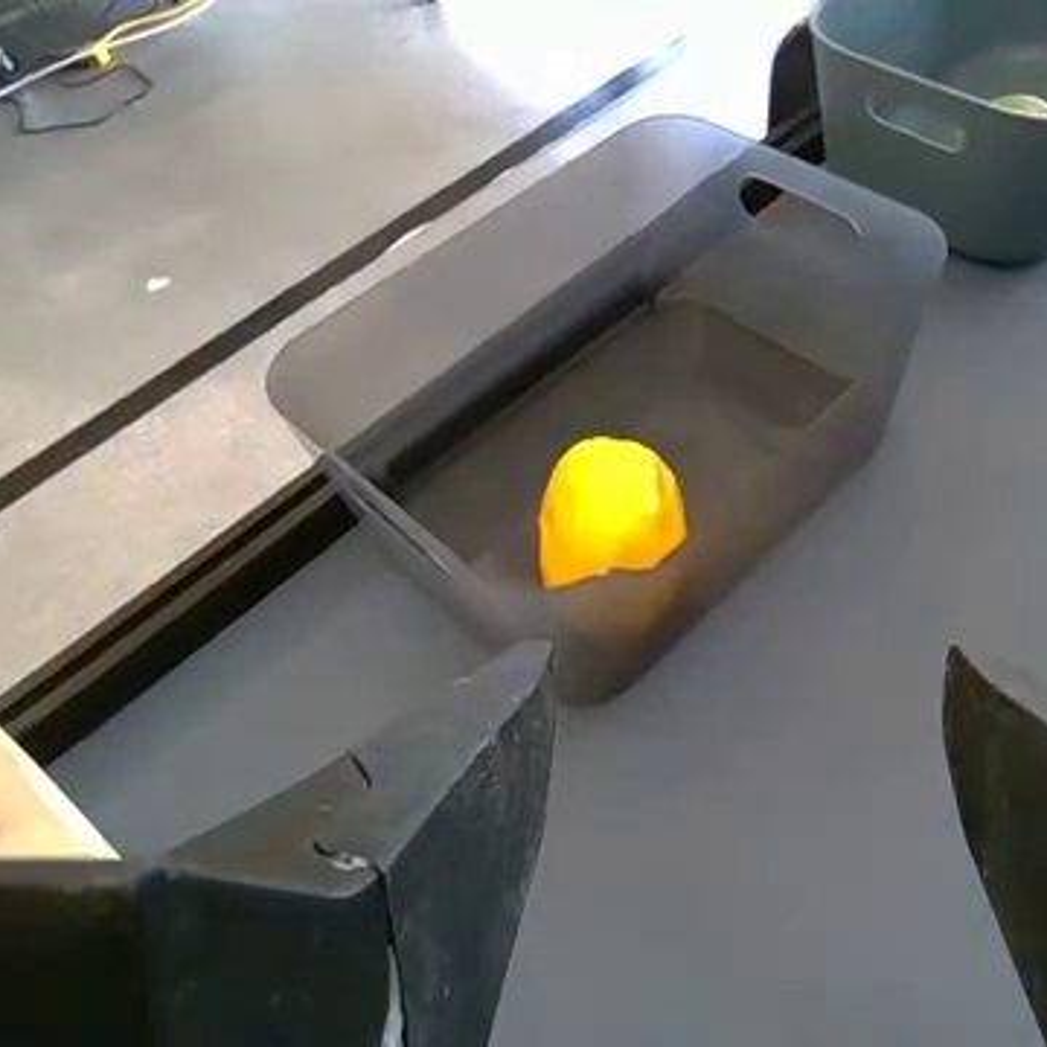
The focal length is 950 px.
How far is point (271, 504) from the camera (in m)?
0.34
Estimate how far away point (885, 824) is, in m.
0.28
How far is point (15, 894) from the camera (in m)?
0.04
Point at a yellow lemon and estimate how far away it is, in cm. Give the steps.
Pixel: (612, 522)
Endpoints: (542, 511), (684, 511)
Span in pixels = 684 − 542 = 142 px
True span ≈ 4.5 cm
Distance = focal length × true span / span in pixels = 950 × 4.5 / 142 = 30.1 cm
